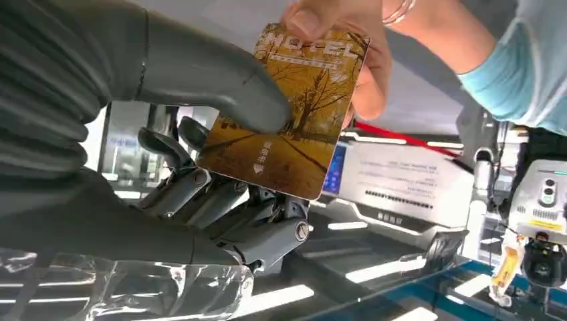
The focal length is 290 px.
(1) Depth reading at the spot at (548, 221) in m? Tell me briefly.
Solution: 1.34 metres, roughly.
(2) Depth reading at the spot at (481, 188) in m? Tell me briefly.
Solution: 1.61 metres, roughly.
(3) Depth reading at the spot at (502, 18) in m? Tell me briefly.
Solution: 1.86 metres, roughly.
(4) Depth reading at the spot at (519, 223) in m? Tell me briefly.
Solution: 1.42 metres, roughly.
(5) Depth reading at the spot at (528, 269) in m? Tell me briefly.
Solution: 1.48 metres, roughly.
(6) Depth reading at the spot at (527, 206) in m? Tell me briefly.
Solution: 1.39 metres, roughly.
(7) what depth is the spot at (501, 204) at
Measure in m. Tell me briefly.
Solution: 1.52 metres or so.
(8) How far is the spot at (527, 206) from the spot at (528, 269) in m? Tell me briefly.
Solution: ~0.36 metres
